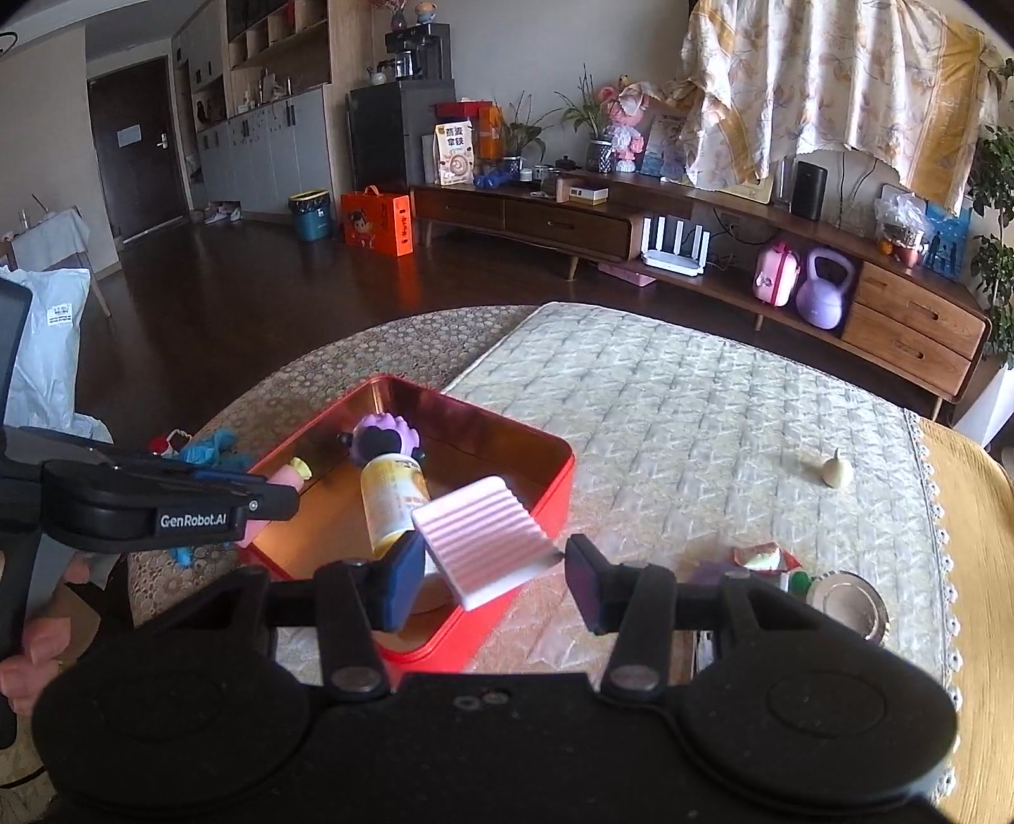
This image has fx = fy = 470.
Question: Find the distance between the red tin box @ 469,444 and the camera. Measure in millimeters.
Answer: 375mm

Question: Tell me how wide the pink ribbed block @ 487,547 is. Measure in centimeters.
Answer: 3.4cm

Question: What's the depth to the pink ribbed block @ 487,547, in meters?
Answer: 0.144m

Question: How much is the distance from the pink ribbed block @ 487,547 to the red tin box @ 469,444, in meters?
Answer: 0.233m

